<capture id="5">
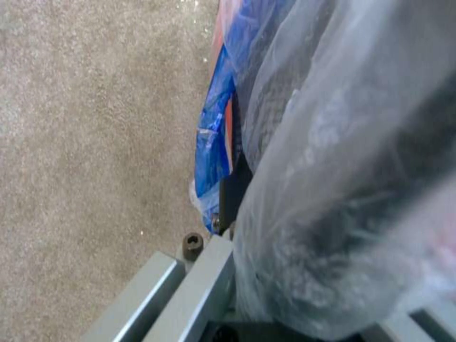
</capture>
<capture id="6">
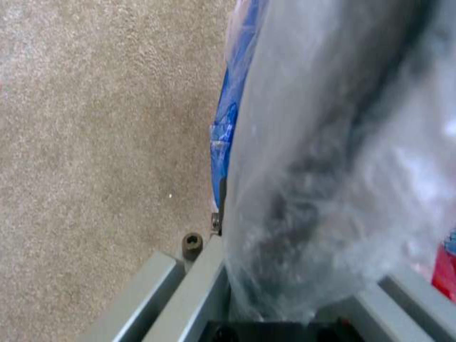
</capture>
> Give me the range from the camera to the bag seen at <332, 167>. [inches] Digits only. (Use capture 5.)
2.3
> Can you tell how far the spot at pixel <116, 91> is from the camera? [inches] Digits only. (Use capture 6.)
11.0
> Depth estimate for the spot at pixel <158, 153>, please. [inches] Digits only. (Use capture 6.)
11.4
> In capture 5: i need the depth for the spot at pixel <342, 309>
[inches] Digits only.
2.3
